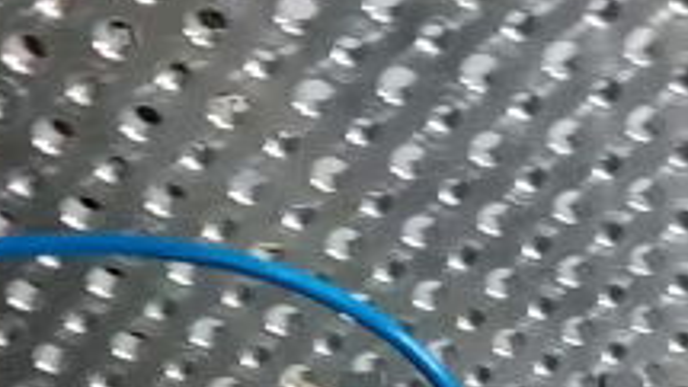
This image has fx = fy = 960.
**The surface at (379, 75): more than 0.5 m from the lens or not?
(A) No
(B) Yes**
A

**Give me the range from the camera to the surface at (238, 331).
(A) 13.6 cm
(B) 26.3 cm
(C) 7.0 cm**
B

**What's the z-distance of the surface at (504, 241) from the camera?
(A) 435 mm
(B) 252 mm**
B

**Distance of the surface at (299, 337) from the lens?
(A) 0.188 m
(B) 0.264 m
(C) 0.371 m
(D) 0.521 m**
B

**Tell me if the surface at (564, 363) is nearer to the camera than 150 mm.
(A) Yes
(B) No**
B

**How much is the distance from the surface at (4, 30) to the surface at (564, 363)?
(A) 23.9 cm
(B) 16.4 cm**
B

